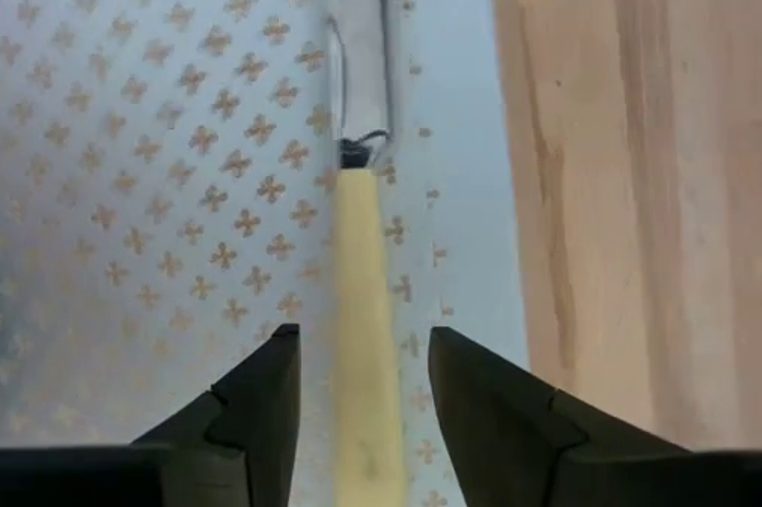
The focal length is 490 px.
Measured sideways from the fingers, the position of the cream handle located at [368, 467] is 3 mm to the right.
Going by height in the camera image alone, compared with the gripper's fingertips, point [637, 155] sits higher.
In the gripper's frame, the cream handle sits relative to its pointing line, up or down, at 41 mm down.
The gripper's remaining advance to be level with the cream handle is 6 mm.
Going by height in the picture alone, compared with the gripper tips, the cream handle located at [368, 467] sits lower.
